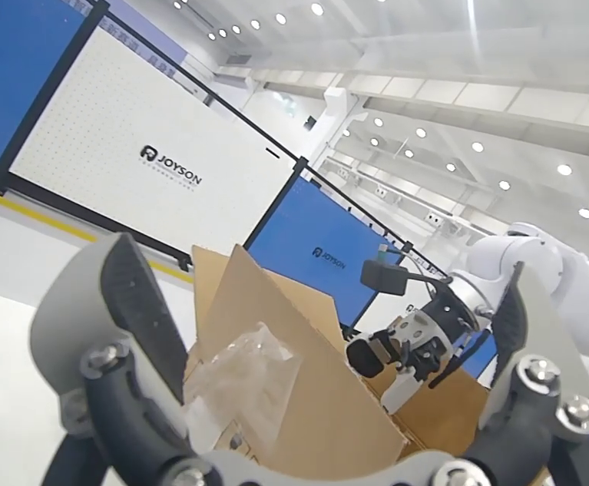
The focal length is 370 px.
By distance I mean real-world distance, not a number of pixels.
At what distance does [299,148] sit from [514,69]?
6955mm

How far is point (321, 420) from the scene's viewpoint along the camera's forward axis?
26.6 cm

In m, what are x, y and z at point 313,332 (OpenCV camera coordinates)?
(0.015, 0.069, 0.283)

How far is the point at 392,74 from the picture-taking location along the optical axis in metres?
11.070

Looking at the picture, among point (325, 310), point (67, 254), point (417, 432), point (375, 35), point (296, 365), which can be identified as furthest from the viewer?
point (375, 35)

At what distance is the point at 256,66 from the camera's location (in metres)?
13.430

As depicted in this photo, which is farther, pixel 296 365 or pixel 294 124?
pixel 294 124

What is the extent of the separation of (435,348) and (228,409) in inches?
9.16

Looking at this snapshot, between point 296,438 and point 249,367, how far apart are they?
0.216 ft

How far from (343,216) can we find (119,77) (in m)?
1.831

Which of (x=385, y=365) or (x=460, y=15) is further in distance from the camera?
(x=460, y=15)

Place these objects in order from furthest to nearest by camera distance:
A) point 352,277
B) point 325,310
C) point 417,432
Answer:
point 352,277 → point 325,310 → point 417,432

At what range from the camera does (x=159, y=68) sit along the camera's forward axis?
2187mm

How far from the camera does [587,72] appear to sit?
705.6cm

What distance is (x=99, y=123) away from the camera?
7.116ft

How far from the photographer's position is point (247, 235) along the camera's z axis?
281.1 cm

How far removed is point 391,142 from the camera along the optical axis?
38.927 ft

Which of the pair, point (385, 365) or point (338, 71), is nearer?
point (385, 365)

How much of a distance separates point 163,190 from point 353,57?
36.760 feet

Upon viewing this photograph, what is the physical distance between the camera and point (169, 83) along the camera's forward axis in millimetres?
2213

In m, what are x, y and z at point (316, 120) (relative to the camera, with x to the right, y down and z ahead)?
(0.764, -4.264, 12.757)

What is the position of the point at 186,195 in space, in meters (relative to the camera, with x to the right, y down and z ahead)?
(-0.723, -0.322, 2.527)

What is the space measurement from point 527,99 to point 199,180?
28.680ft
